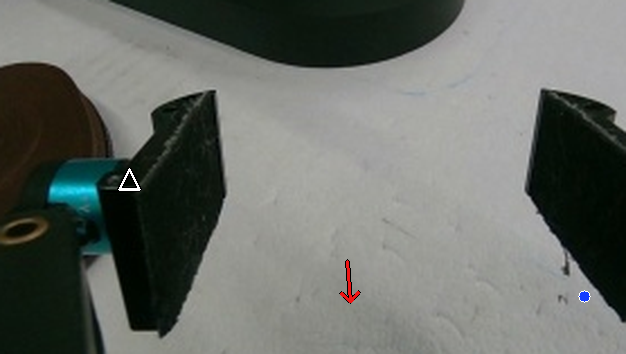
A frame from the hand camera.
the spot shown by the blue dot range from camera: 15.6 cm
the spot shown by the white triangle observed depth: 7.7 cm
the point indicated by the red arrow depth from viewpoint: 16.3 cm
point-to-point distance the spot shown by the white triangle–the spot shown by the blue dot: 14.5 cm
